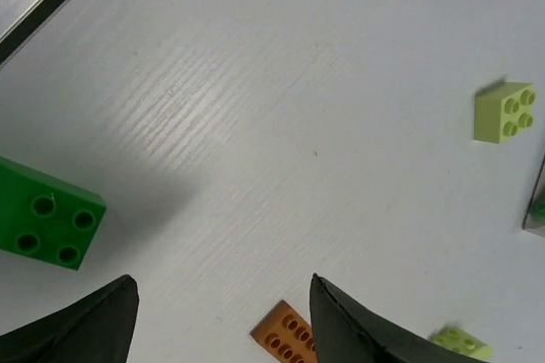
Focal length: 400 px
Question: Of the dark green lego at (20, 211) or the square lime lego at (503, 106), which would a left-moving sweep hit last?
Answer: the dark green lego

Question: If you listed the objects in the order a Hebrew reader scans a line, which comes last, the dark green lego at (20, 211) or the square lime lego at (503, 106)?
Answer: the dark green lego

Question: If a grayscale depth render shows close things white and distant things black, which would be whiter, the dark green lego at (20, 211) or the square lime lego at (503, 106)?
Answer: the dark green lego

